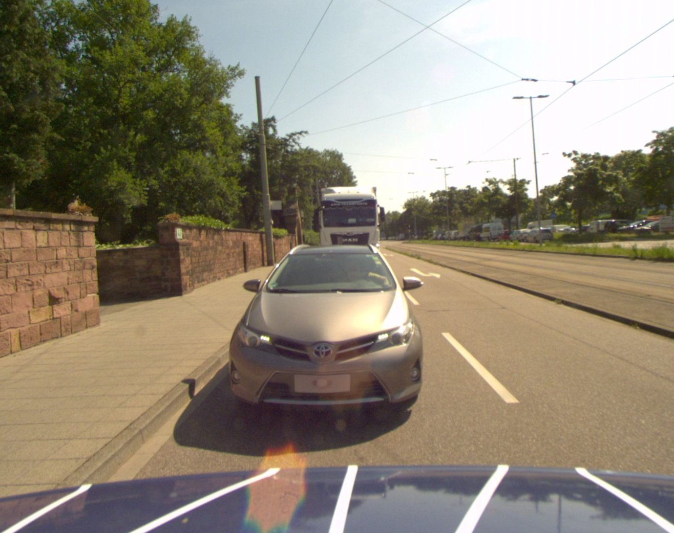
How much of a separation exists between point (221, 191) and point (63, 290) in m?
23.1

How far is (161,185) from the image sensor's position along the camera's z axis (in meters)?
28.9

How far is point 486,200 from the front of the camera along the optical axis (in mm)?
72398

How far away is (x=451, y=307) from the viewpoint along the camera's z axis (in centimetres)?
1012

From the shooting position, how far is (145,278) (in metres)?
13.1

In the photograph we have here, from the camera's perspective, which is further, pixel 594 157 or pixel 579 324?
pixel 594 157

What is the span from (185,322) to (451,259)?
2058 cm

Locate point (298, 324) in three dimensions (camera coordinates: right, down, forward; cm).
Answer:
(-33, 52, 406)

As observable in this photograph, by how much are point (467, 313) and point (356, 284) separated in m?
4.52

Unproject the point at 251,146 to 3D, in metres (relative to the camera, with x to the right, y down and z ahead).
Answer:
(-6.97, -9.89, 36.58)

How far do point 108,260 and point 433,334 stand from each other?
10.0 m

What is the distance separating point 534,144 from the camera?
2817 centimetres

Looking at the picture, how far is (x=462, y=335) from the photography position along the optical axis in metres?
7.44

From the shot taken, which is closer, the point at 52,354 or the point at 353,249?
the point at 52,354

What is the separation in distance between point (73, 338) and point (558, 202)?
146ft

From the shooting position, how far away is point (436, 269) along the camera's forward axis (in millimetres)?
20827

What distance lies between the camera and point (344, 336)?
3.71 meters

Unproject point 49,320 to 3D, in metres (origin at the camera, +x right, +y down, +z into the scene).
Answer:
(-4.37, 0.80, 7.01)

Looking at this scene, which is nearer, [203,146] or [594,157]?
[203,146]

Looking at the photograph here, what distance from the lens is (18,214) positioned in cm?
1440

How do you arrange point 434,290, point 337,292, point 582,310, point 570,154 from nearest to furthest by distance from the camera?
point 337,292, point 582,310, point 434,290, point 570,154

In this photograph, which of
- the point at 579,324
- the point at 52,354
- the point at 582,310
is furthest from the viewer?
the point at 582,310

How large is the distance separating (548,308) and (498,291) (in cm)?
296
